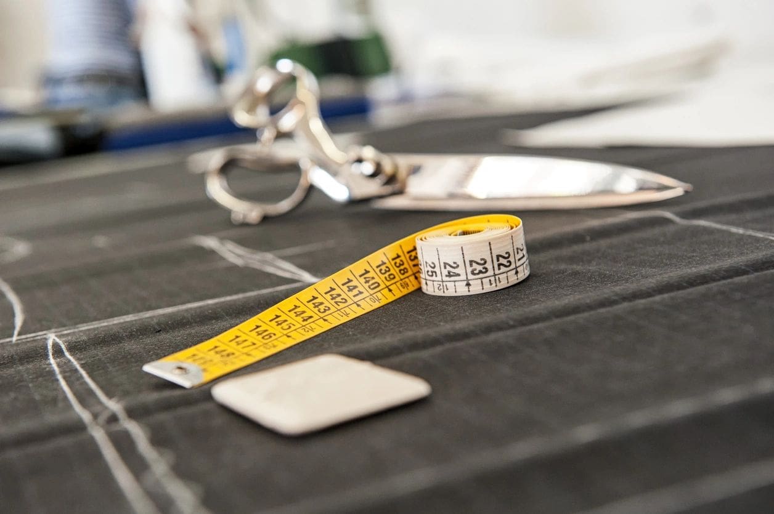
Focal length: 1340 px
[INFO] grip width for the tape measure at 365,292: 0.017 metres
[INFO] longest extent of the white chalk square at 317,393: 0.061 metres
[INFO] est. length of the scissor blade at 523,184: 0.134 metres
